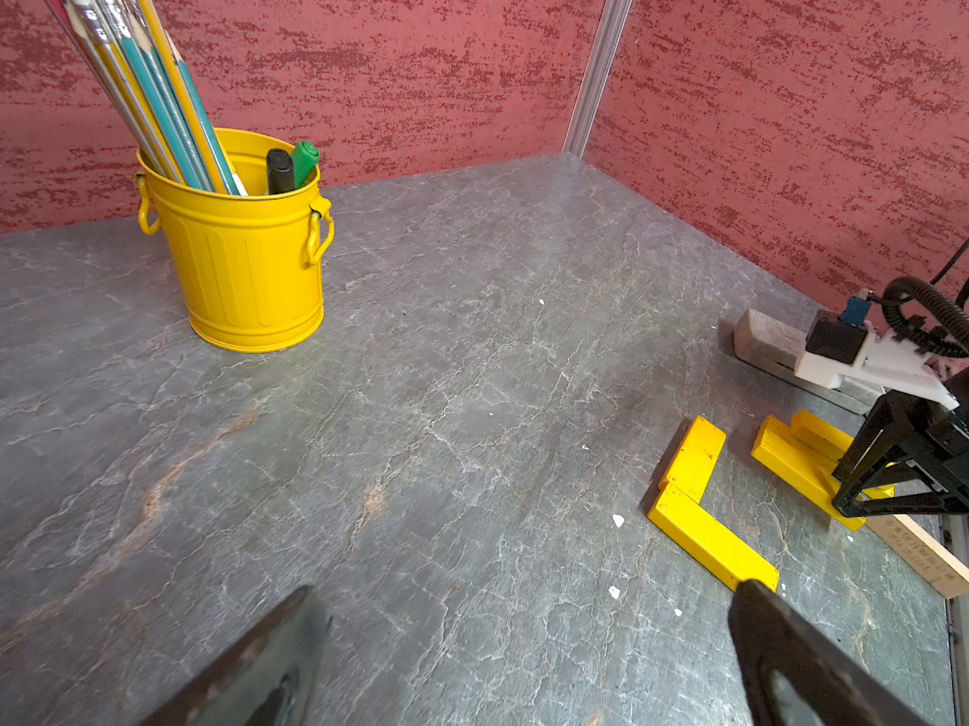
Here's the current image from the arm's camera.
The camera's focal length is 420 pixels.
In gripper coordinates, the offset from the fingertips to the bucket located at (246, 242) is 17.5 cm left, 3.6 cm up and 20.1 cm forward.
In this image, the green marker located at (304, 155) sits on the gripper's left.
The distance separating the grey slab located at (411, 464) from the fingertips is 21.1 cm.
The green marker located at (304, 155) lies at roughly 27.8 cm from the camera.
